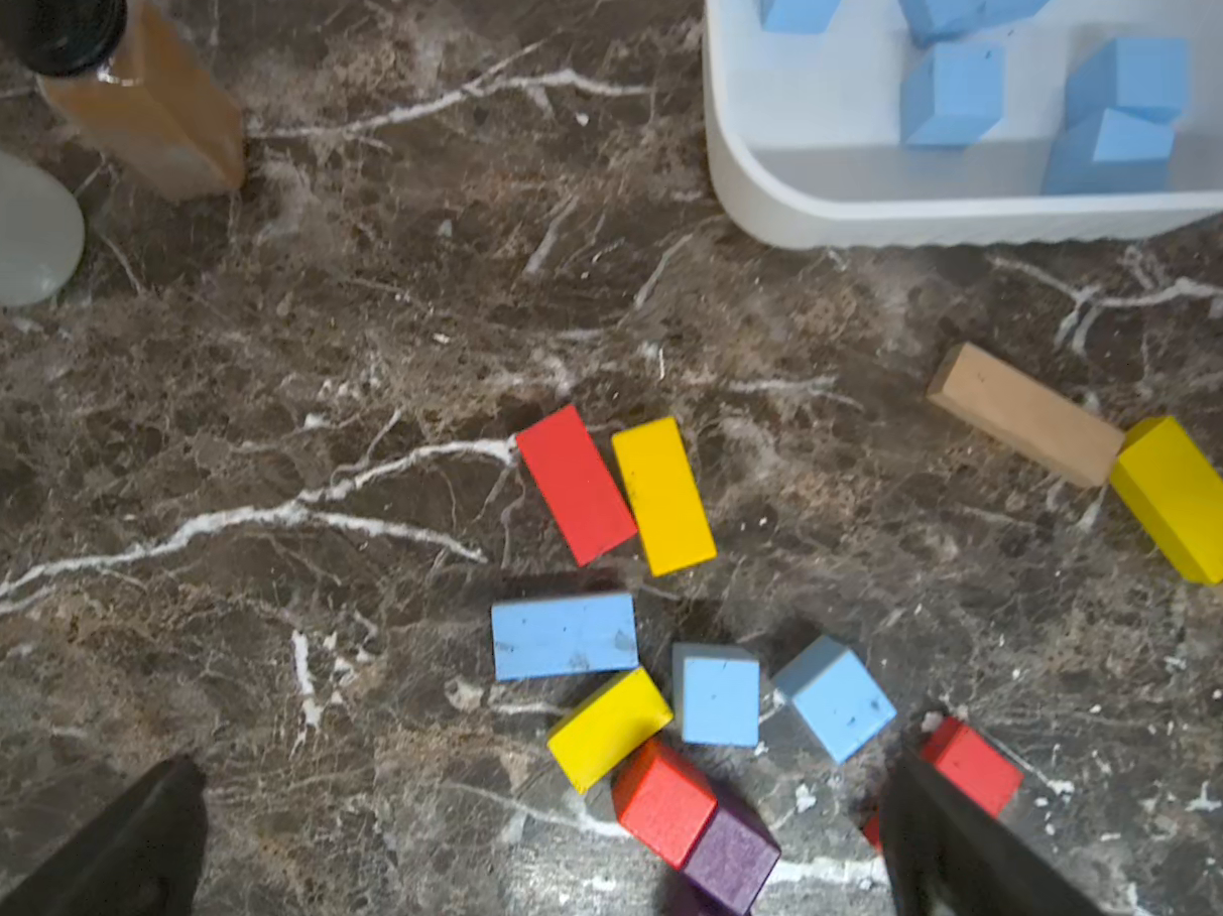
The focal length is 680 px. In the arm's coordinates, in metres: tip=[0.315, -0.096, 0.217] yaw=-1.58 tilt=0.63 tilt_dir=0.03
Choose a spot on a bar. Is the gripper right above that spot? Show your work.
Bar: pixel (565, 636)
Where the gripper would land: (557, 622)
Error right in the image ~ 0.003 m
Error up in the image ~ -0.006 m
Image right, in the arm's axes = (cos(yaw), sin(yaw)) = (cos(-1.58), sin(-1.58)) = (-0.009, -1.000)
Image up, in the arm's axes = (-sin(yaw), cos(yaw)) = (1.000, -0.009)
Move = error right * image right + error up * image up = 0.003 * (-0.009, -1.000) + (-0.006) * (1.000, -0.009) = (-0.006, -0.003) m
Goal = tip + move = (0.315, -0.096) + (-0.006, -0.003) = (0.309, -0.099) m
Distance to move = sqrt((-0.006)**2 + (-0.003)**2) = 0.007 m
Lined up (within 0.02 m)? 0.007 < 0.02, so yes
